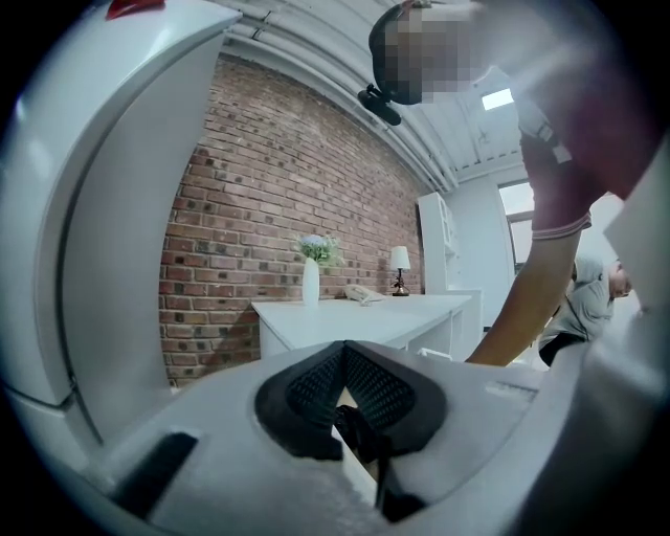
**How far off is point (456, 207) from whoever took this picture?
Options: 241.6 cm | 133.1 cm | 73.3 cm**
241.6 cm

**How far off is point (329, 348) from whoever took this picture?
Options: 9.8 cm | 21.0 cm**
9.8 cm

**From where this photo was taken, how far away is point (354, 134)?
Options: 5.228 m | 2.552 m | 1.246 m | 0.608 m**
1.246 m

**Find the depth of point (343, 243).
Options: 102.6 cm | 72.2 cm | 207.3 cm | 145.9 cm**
102.6 cm

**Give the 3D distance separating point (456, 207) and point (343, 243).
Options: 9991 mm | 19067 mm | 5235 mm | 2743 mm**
2743 mm

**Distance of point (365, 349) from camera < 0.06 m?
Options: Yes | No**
No

